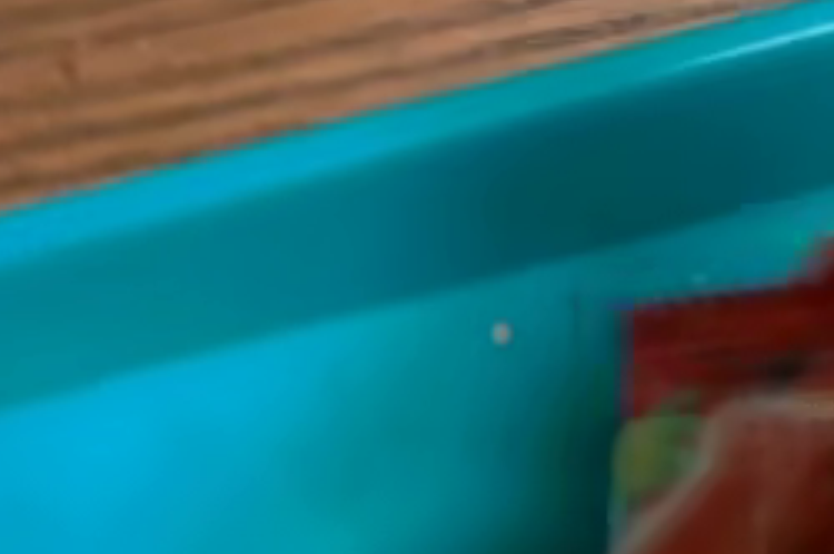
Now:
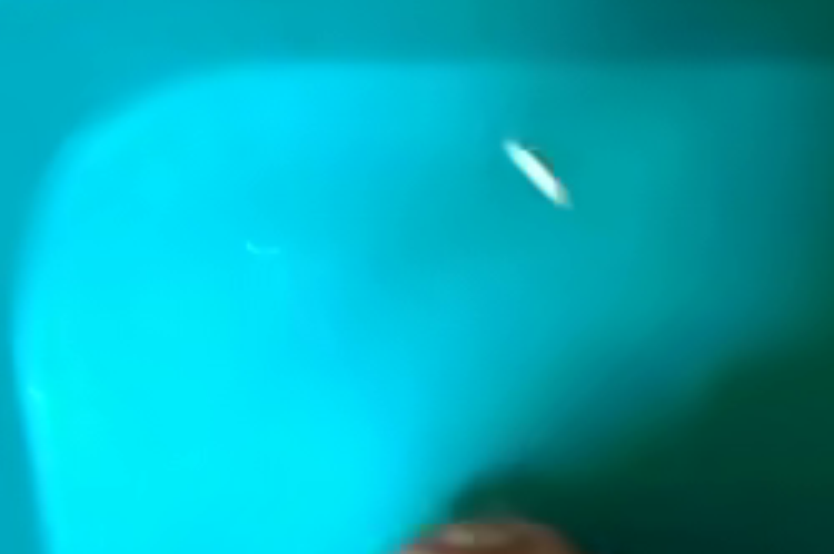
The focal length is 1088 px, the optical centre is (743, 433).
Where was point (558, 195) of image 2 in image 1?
out of view
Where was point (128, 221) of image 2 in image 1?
out of view
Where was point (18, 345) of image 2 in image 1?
out of view
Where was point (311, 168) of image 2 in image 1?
out of view
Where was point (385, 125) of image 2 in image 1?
out of view
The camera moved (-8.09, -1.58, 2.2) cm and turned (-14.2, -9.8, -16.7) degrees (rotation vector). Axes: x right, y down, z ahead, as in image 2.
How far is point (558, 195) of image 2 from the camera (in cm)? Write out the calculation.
Match in image 1: out of view, so can't triangulate
Depth ≈ 10.6 cm
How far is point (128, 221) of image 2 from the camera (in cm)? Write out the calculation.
Match in image 1: out of view, so can't triangulate
Depth ≈ 11.6 cm
